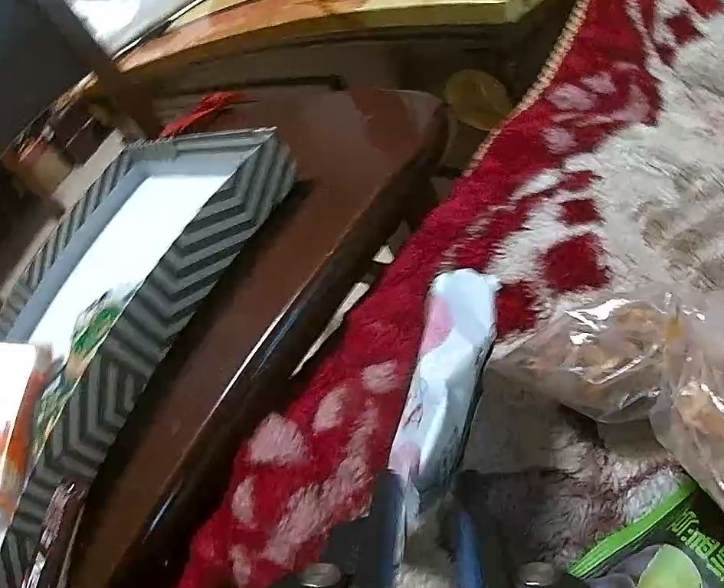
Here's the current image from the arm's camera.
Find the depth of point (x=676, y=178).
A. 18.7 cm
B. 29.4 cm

A.

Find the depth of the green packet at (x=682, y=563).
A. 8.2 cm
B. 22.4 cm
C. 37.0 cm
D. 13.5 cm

A.

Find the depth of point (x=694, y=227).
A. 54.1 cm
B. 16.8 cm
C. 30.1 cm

B.

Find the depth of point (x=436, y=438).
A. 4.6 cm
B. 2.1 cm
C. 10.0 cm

C.

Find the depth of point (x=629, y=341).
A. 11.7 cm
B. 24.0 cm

A.

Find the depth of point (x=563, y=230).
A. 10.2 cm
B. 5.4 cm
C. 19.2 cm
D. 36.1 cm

C.

